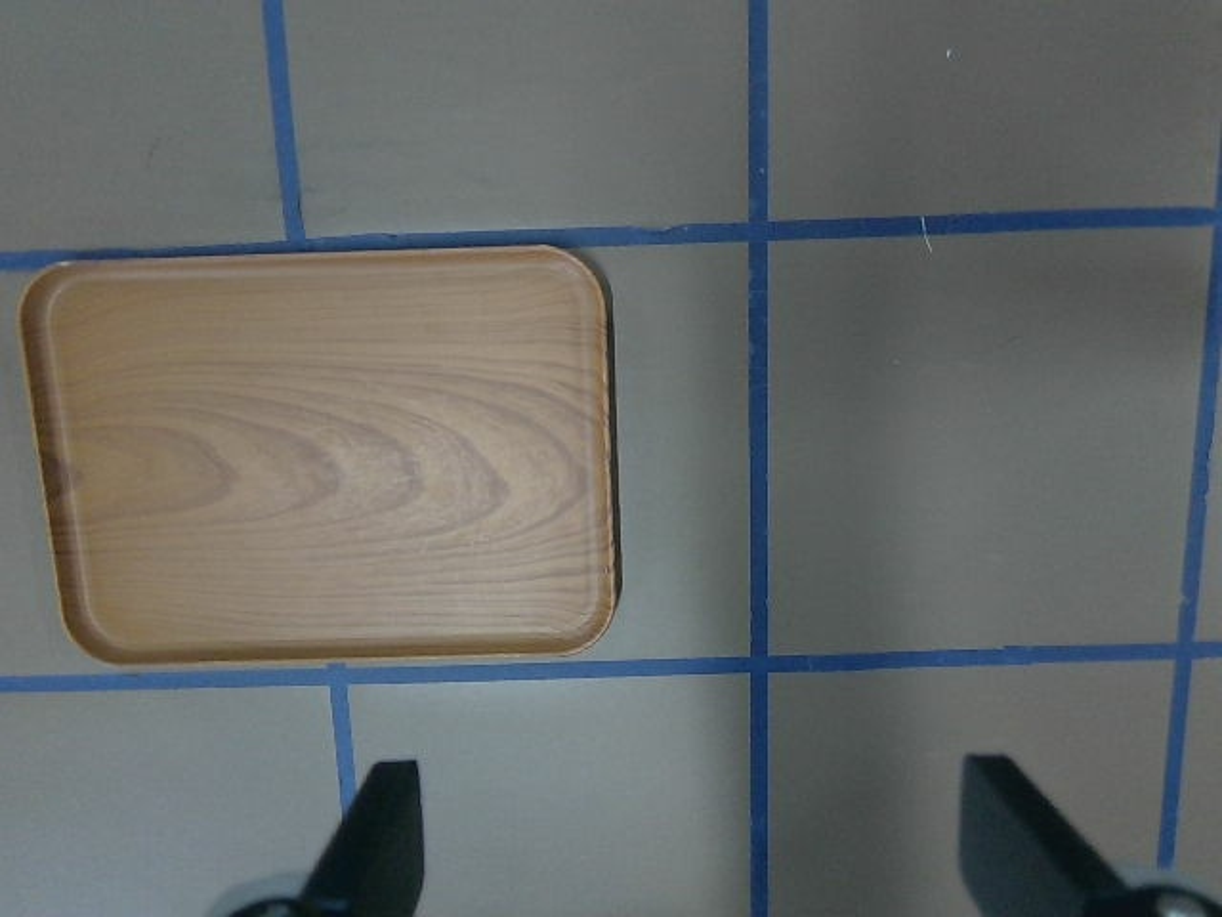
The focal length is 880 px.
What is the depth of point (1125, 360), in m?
0.472
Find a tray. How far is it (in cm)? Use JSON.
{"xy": [316, 457], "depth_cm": 48.4}
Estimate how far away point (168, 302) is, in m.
0.469
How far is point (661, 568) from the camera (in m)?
0.496
